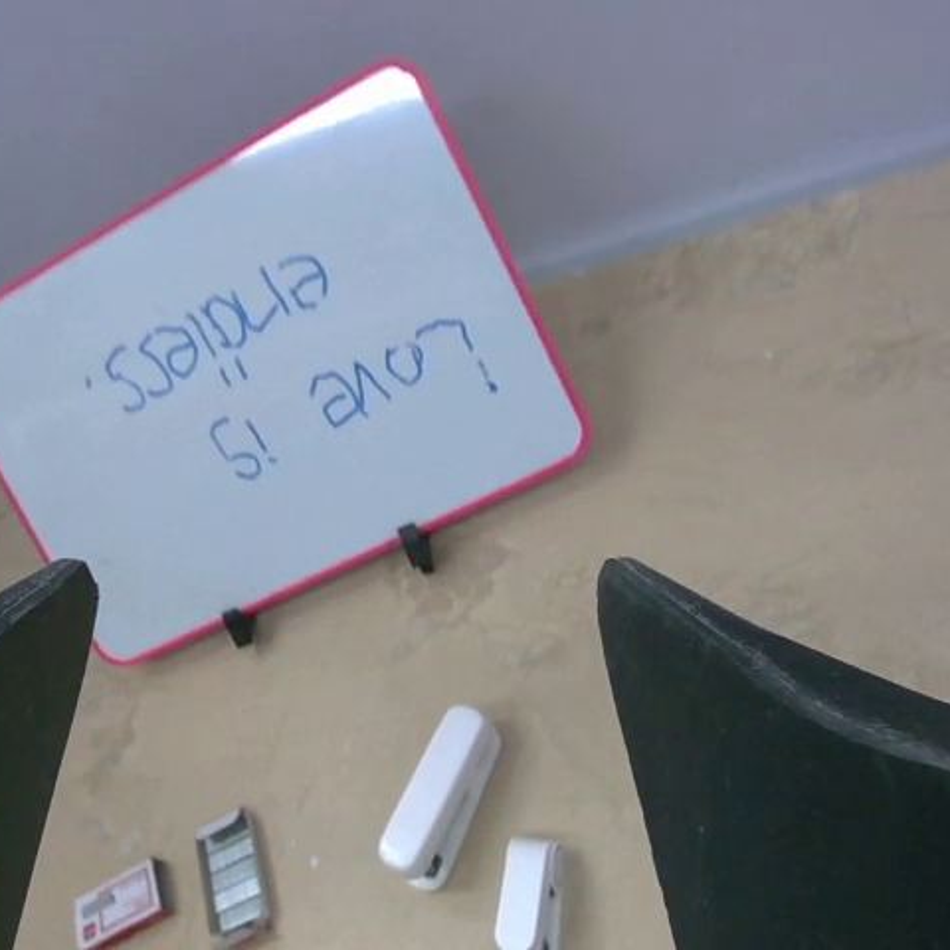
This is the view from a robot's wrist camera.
Which way is the white stapler at x=426, y=830 from the gripper, left or right? Format: JSON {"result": "right"}
Determine if the end effector, advanced 100 millimeters along its pointing direction, would still be short of the white stapler at x=426, y=830. Format: JSON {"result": false}
